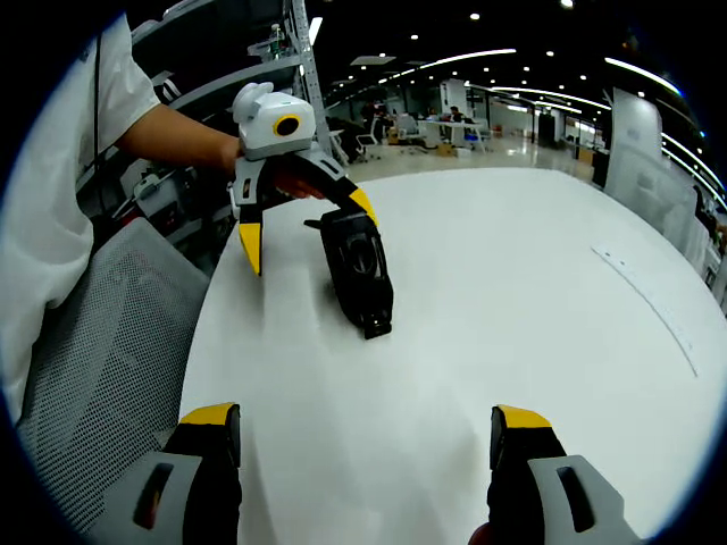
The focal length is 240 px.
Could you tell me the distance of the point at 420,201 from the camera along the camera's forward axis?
44.6 cm

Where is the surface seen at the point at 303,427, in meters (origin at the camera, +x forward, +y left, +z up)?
(0.148, 0.046, -0.101)

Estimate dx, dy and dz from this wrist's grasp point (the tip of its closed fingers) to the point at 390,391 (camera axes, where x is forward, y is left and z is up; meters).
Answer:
(0.041, -0.013, -0.015)

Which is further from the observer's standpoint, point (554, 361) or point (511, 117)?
point (511, 117)

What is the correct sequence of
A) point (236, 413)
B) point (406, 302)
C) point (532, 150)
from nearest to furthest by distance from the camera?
1. point (236, 413)
2. point (406, 302)
3. point (532, 150)

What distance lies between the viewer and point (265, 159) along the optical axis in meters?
0.220

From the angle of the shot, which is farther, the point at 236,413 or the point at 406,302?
the point at 406,302

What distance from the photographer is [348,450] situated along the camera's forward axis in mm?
133

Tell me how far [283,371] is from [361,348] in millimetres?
71

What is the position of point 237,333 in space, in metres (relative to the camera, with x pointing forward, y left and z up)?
(0.233, 0.141, -0.050)

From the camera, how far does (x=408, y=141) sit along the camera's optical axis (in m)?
4.261

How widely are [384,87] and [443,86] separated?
138.7cm

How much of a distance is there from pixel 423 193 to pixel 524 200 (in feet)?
0.761

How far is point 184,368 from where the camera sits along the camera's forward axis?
0.716 ft

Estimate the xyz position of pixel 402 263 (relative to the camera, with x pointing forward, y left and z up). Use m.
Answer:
(0.291, -0.043, 0.029)

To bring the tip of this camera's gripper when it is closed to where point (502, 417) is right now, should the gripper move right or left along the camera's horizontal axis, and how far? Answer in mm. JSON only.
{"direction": "right", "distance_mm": 57}

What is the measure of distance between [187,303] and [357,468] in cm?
31.1

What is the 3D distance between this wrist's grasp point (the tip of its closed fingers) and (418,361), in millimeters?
69

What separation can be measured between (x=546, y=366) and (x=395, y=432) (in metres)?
0.135

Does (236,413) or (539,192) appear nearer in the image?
(236,413)

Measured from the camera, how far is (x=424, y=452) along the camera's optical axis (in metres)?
0.124

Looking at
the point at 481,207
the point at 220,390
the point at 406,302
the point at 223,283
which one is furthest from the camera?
the point at 481,207

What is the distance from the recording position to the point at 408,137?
13.858ft

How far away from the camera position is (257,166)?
0.713ft

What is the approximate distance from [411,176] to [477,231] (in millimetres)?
350

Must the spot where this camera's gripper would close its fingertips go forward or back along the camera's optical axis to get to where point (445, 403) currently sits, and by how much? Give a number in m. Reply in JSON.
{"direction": "forward", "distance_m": 0.024}

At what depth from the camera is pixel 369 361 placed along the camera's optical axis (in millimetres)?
190
